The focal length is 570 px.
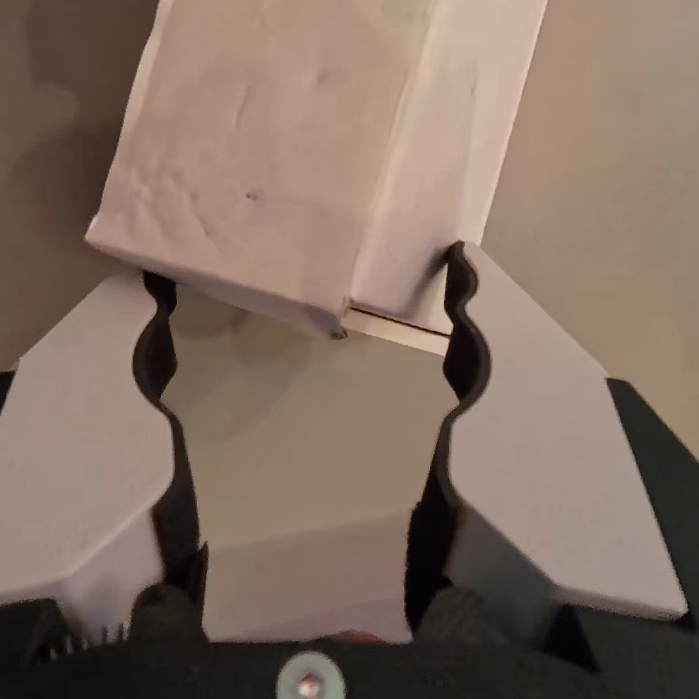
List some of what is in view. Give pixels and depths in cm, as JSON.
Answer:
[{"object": "box", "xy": [334, 32], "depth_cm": 9.1}]

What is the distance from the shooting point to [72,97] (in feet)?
0.59

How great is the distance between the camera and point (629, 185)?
0.898 feet

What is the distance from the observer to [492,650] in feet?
0.19

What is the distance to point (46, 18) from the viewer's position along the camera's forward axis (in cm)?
17.3

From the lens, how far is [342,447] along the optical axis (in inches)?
9.37

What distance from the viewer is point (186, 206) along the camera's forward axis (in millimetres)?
96

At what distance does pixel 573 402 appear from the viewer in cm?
9.0

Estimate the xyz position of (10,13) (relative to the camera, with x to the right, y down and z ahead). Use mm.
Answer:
(-113, -111, 169)

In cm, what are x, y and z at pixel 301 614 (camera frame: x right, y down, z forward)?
(-2.2, 10.6, 24.2)

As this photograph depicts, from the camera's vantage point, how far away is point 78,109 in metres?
0.18
